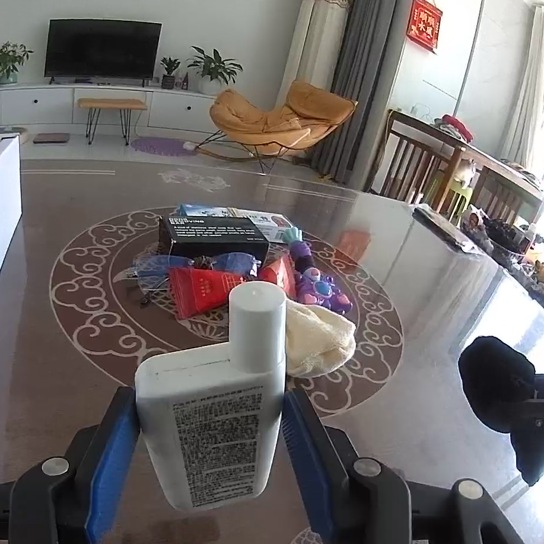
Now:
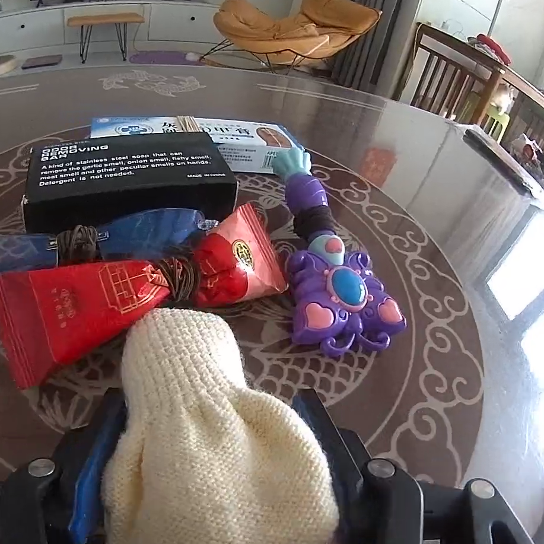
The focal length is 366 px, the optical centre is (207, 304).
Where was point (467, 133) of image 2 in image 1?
[415, 211]
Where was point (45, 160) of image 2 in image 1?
[173, 224]
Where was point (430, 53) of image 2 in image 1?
[400, 138]
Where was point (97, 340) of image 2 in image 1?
[218, 303]
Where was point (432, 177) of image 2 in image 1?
[378, 244]
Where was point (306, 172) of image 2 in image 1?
[300, 240]
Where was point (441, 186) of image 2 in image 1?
[384, 249]
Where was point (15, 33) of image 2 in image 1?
[28, 107]
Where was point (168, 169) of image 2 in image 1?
[237, 235]
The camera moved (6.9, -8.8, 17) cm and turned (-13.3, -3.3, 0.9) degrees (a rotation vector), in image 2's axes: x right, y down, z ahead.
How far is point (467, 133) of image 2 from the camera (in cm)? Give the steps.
In image 1: (415, 211)
Lens distortion: too large to triangulate
Depth ≈ 46.5 cm
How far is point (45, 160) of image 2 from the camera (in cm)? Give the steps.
In image 1: (173, 224)
Lens distortion: too large to triangulate
Depth ≈ 16.7 cm
